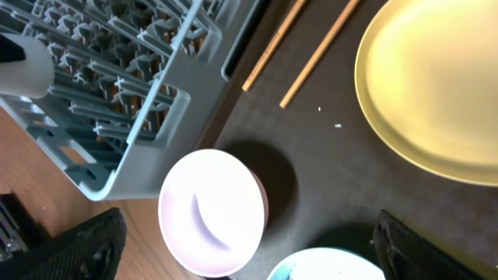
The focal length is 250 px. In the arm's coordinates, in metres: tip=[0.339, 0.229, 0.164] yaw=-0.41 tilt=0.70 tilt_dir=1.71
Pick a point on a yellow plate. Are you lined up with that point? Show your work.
Yellow plate: pixel (426, 70)
Going straight down, the gripper lands at: (316, 198)
Gap right in the image ≈ 0.100 m
Gap up in the image ≈ 0.114 m
Image right, in the arm's axes = (cos(yaw), sin(yaw)) = (cos(-0.41), sin(-0.41)) = (0.917, -0.399)
Image up, in the arm's axes = (-sin(yaw), cos(yaw)) = (0.399, 0.917)
Move = gap right × image right + gap up × image up = 0.100 × (0.917, -0.399) + 0.114 × (0.399, 0.917) = (0.137, 0.065) m
Goal = tip + move = (0.339, 0.229) + (0.137, 0.065) = (0.476, 0.294) m
Distance to move = √(0.137² + 0.065²) = 0.152 m
Lined up (within 0.02 m)? 0.152 ≥ 0.02, so no
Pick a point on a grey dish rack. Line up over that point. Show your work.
Grey dish rack: pixel (179, 50)
Going straight down, the gripper lands at: (316, 198)
Gap right in the image ≈ -0.097 m
Gap up in the image ≈ 0.129 m
Image right, in the arm's axes = (cos(yaw), sin(yaw)) = (cos(-0.41), sin(-0.41)) = (0.917, -0.399)
Image up, in the arm's axes = (-sin(yaw), cos(yaw)) = (0.399, 0.917)
Move = gap right × image right + gap up × image up = -0.097 × (0.917, -0.399) + 0.129 × (0.399, 0.917) = (-0.037, 0.157) m
Goal = tip + move = (0.339, 0.229) + (-0.037, 0.157) = (0.302, 0.386) m
Distance to move = √((-0.037)² + 0.157²) = 0.161 m
Lined up to begin with (within 0.02 m)? 0.161 ≥ 0.02, so no
